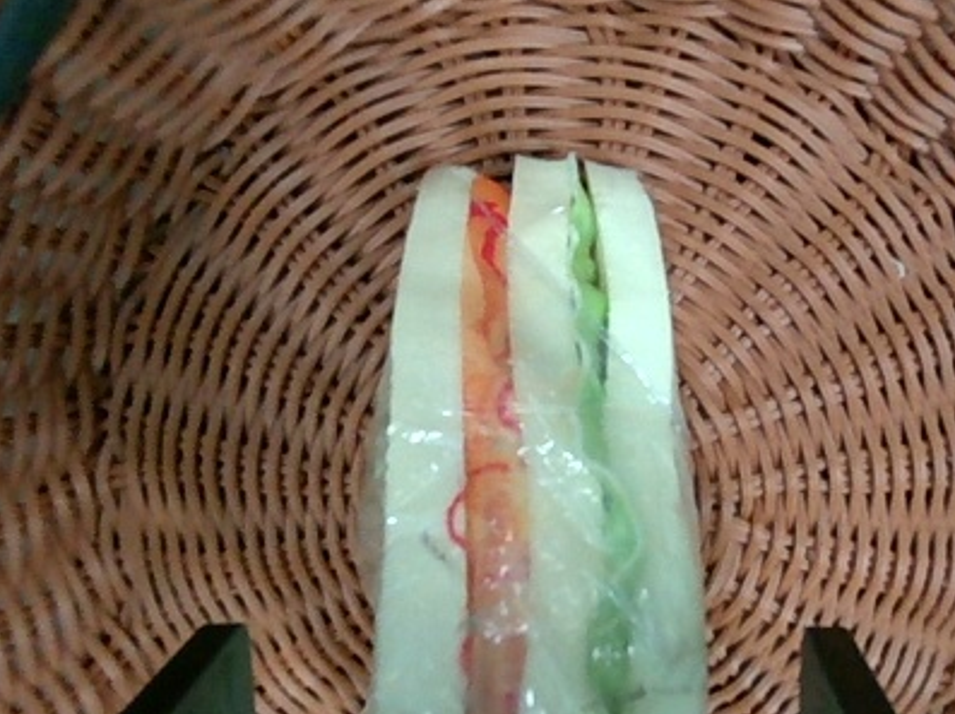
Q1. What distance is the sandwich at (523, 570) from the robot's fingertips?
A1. 1.3 inches

